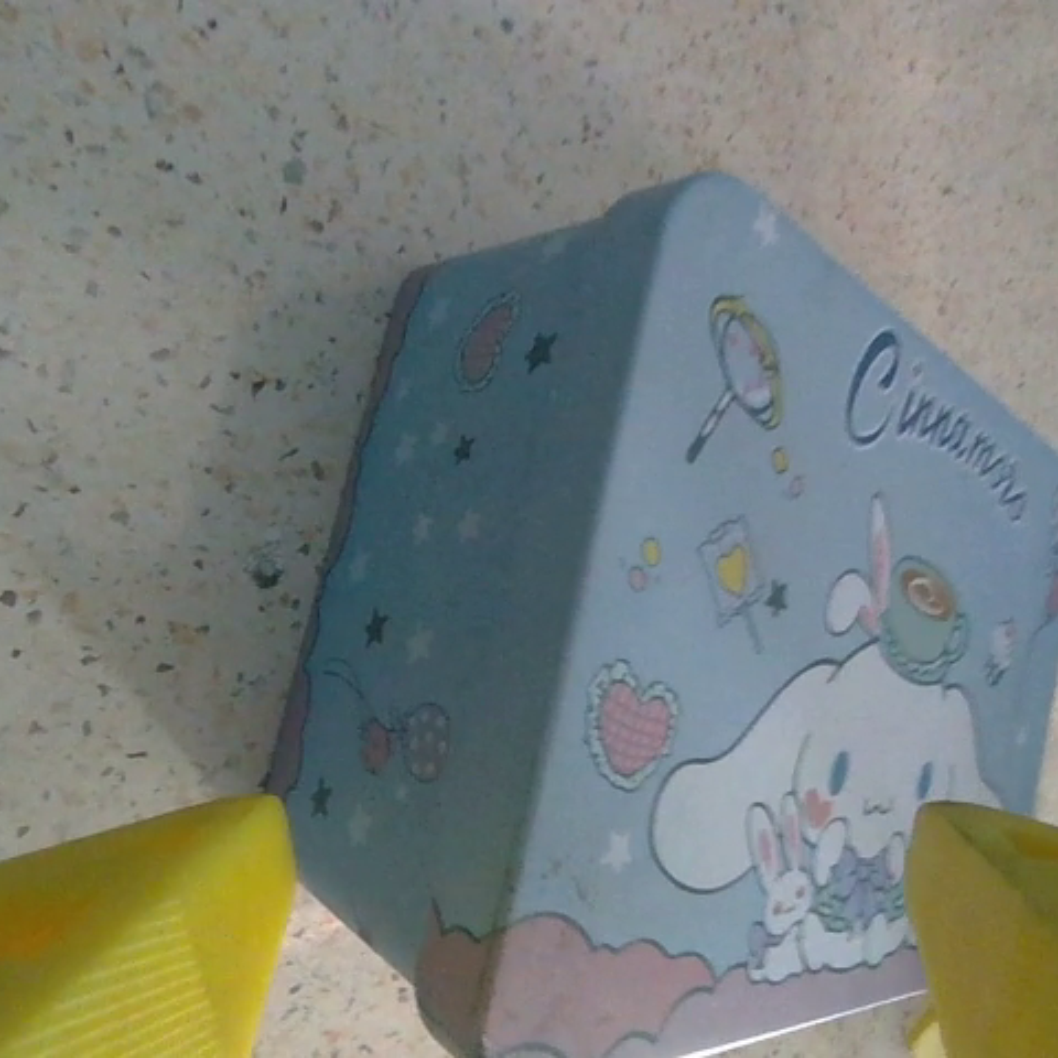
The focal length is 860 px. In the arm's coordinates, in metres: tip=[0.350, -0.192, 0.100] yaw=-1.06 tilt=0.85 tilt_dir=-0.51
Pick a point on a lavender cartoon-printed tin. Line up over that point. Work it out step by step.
Lavender cartoon-printed tin: at (697, 583)
Where the gripper would land: (471, 785)
Error right in the picture ≈ 0.032 m
Error up in the picture ≈ 0.024 m
Picture right, in the arm's axes = (cos(yaw), sin(yaw)) = (cos(-1.06), sin(-1.06)) = (0.489, -0.872)
Picture up, in the arm's axes = (-sin(yaw), cos(yaw)) = (0.872, 0.489)
Move = error right * picture right + error up * picture up = 0.032 * (0.489, -0.872) + 0.024 * (0.872, 0.489) = (0.037, -0.016) m
Goal = tip + move = (0.350, -0.192) + (0.037, -0.016) = (0.387, -0.208) m
Distance to move = sqrt(0.037^2 + (-0.016)^2) = 0.040 m
Lined up before moving (within 0.02 m)? 0.040 >= 0.02, so no
